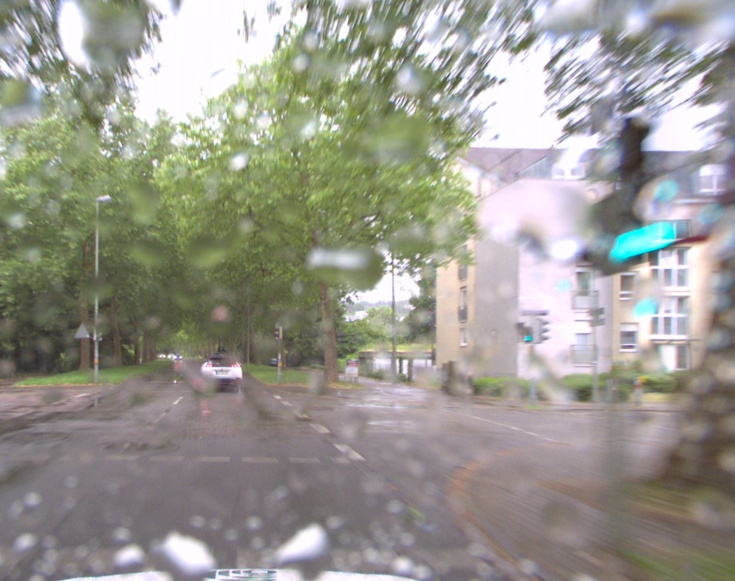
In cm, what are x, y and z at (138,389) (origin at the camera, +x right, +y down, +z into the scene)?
(-988, 417, 2294)

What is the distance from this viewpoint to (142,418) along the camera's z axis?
1236 cm

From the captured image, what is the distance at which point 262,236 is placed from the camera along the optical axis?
112 feet

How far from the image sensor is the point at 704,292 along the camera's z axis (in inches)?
1406

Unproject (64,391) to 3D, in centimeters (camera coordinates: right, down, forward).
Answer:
(-1223, 398, 2078)

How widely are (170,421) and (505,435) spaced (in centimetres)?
723

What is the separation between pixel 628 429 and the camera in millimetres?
4915

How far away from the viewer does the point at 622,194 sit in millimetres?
5080

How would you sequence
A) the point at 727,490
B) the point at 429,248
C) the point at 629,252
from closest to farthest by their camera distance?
1. the point at 629,252
2. the point at 727,490
3. the point at 429,248

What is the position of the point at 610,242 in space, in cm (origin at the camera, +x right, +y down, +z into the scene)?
(177, -33, 508)

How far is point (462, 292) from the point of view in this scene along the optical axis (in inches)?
1620

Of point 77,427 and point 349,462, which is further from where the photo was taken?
point 77,427

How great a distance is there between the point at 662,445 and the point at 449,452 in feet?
12.3

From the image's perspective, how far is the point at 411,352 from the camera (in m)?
60.7

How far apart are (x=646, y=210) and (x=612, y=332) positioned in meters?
0.93

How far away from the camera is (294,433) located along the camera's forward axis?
11.0m

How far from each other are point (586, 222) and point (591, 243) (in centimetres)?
18

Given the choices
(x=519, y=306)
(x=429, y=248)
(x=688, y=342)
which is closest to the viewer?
(x=429, y=248)

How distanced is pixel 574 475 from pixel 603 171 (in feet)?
14.6

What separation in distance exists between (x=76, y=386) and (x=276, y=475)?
21514mm

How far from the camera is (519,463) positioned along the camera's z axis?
9.21 metres

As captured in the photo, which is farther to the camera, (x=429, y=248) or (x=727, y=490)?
(x=429, y=248)

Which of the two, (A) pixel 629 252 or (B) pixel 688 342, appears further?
(B) pixel 688 342
